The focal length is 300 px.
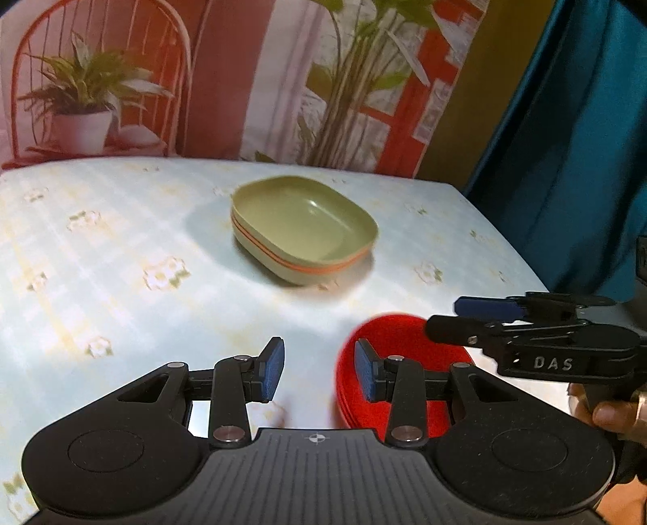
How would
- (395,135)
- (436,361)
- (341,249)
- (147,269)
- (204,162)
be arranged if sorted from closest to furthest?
(436,361)
(147,269)
(341,249)
(204,162)
(395,135)

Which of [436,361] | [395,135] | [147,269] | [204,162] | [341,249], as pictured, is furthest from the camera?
[395,135]

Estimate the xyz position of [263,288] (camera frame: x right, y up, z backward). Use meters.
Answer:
(-0.049, -0.017, -0.272)

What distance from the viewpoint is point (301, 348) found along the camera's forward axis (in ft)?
0.775

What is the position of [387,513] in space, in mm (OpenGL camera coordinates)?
(12, -41, -37)

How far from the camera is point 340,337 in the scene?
0.255 m

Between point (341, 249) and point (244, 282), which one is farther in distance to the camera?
point (341, 249)

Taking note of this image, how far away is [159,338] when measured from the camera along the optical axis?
205 millimetres

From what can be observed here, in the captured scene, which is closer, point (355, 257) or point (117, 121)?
point (355, 257)

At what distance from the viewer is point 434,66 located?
0.449 m

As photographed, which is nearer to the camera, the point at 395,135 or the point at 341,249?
the point at 341,249

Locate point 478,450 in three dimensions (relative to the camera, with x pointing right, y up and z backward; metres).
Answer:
(0.033, -0.038, -0.048)

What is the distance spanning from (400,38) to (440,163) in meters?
0.322

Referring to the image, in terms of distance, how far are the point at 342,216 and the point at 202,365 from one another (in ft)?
0.769

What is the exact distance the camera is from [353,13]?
1.182ft

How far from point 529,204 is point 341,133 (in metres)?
0.394

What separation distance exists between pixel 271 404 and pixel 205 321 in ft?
0.278

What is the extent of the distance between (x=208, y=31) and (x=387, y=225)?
1.368 feet

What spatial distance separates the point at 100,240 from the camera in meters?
0.254

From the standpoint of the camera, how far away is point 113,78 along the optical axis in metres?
0.338

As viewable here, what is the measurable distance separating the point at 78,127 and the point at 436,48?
2.209ft

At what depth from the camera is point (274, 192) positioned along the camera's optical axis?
1.139ft

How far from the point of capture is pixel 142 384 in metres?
0.075
